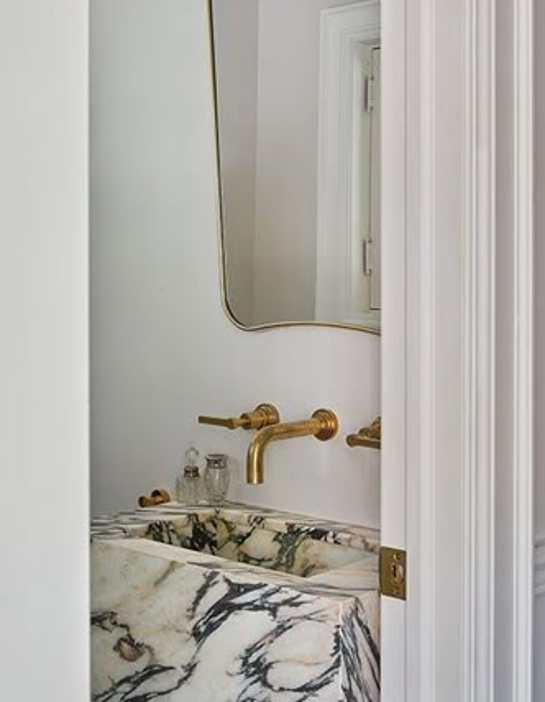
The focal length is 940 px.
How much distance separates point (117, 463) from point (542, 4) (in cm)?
137

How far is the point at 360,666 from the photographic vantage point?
132cm

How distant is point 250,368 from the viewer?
1912 millimetres

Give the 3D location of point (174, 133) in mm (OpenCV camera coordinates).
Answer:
(-216, -481, 2064)

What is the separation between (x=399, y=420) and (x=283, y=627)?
1.13ft

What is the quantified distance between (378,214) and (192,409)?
24.6 inches

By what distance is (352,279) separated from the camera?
1.73 m

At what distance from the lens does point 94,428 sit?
221 centimetres

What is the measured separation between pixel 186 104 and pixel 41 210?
1784 mm

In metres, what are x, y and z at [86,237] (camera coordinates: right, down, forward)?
(-0.07, -0.04, 0.34)

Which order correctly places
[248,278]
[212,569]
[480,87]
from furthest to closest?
[248,278] → [212,569] → [480,87]

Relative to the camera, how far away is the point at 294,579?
1416 millimetres

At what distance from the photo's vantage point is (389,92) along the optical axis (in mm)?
1265

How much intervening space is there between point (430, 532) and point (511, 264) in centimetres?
36

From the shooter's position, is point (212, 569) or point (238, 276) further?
point (238, 276)

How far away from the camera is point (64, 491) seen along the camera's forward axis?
335mm

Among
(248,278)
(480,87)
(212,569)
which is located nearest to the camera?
(480,87)

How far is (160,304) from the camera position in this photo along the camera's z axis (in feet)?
6.91

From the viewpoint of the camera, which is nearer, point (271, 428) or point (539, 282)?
point (539, 282)

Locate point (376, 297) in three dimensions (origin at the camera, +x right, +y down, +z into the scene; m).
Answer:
(0.18, -0.09, 1.67)

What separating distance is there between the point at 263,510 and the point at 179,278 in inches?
21.7

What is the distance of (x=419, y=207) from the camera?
1224mm

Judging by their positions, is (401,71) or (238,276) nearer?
(401,71)
